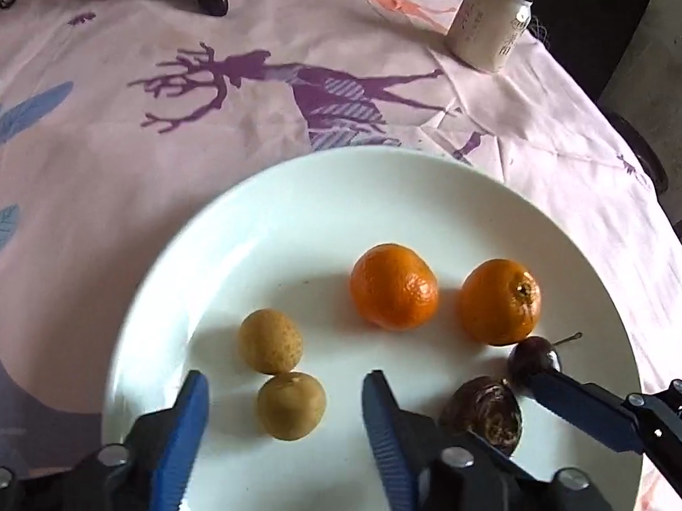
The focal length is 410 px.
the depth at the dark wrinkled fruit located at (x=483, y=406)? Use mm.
143 mm, roughly.
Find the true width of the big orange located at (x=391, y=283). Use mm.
Looks like 34 mm.
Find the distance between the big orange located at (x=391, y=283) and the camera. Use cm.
Maybe 15.4 cm.
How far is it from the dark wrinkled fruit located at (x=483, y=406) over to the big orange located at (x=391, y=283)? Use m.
Roughly 0.063 m.
